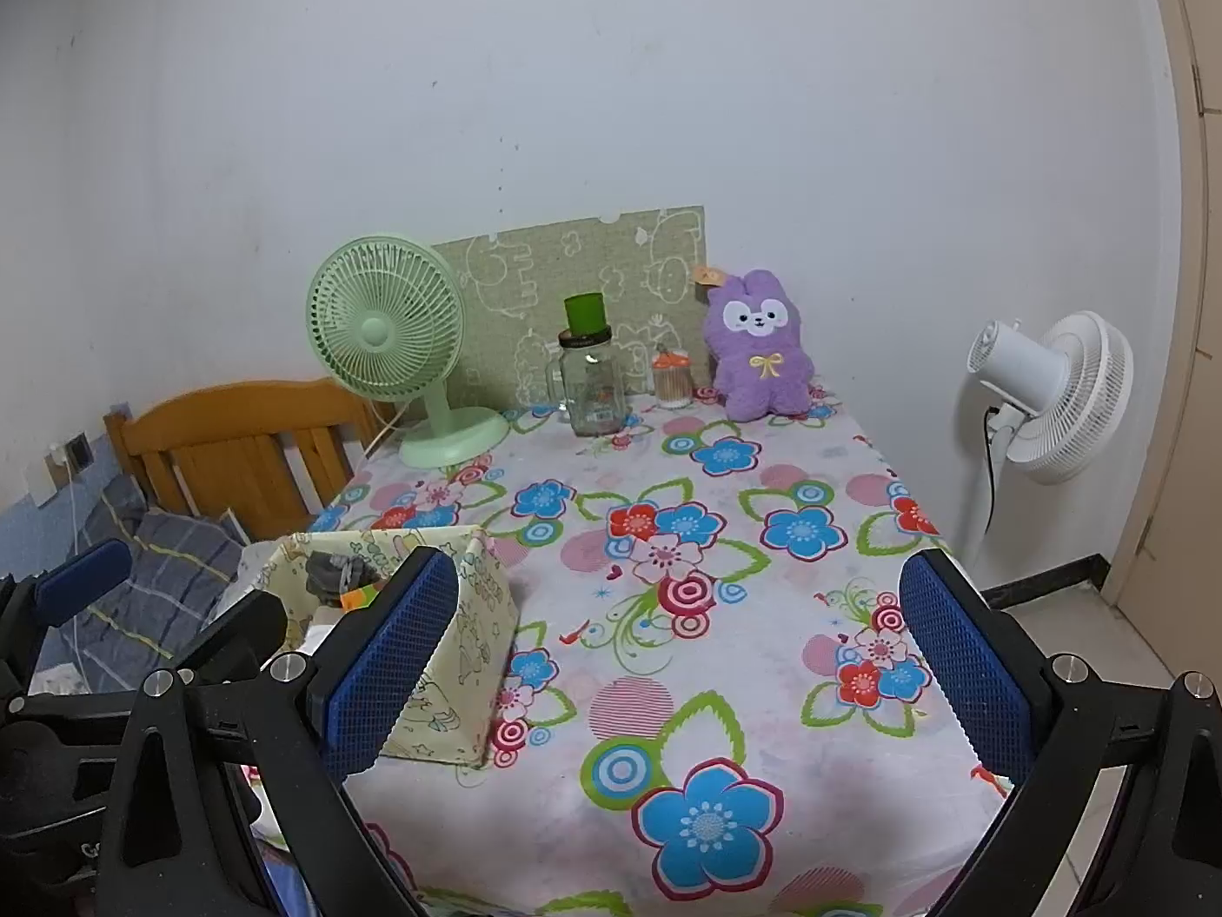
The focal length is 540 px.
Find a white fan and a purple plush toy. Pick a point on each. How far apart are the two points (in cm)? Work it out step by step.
White fan: at (1065, 387), depth ≈ 65.6 cm
Purple plush toy: at (751, 328), depth ≈ 72.0 cm
Difference across the image ≈ 49.2 cm
Depth difference = 72.0 - 65.6 = 6.4 cm
Total distance = √(difference across the image² + depth difference²) = √(49.2² + 6.4²) = 49.6 cm
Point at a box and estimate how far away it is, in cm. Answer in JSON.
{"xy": [442, 724], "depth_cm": 25.0}
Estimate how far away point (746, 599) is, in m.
0.41
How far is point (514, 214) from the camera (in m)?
0.74
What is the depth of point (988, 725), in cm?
6.6
